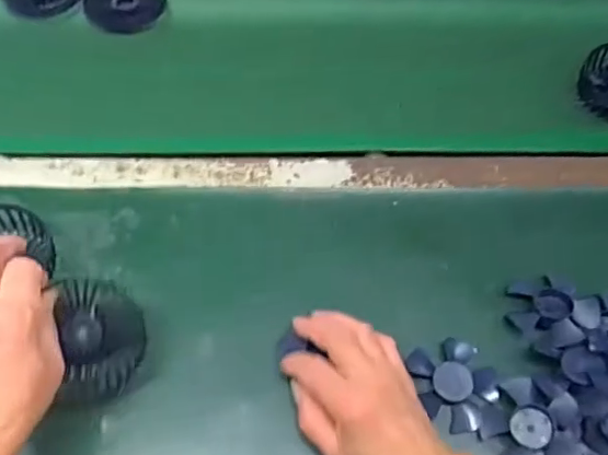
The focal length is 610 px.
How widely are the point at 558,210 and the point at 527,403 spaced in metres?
0.17

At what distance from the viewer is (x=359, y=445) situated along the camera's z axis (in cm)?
39.5

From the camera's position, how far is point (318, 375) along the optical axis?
423 mm

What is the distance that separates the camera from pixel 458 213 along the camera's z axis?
532mm

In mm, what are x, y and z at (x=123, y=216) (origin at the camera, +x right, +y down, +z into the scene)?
(-160, -10, 546)

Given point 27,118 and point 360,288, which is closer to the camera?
point 360,288

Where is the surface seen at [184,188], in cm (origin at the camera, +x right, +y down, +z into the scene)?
(-10.8, -3.5, 55.7)

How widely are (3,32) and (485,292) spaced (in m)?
0.56

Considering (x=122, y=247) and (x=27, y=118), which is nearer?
(x=122, y=247)

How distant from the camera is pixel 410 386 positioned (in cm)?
43.4

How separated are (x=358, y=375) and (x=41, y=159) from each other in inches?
14.21

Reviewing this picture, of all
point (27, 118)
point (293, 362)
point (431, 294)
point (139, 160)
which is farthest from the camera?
point (27, 118)

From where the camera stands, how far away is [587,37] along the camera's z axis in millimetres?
670

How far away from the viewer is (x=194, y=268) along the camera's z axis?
0.51 meters

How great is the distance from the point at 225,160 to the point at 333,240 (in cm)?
13.3

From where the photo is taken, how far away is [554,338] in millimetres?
480

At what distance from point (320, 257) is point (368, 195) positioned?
7.6cm

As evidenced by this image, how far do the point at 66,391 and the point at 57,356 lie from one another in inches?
3.26

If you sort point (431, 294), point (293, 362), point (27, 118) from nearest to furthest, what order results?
point (293, 362) → point (431, 294) → point (27, 118)

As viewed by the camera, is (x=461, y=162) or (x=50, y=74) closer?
(x=461, y=162)

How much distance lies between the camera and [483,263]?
0.53 metres

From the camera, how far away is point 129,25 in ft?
2.20

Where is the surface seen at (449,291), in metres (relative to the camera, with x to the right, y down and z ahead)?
(0.125, 0.055, 0.522)
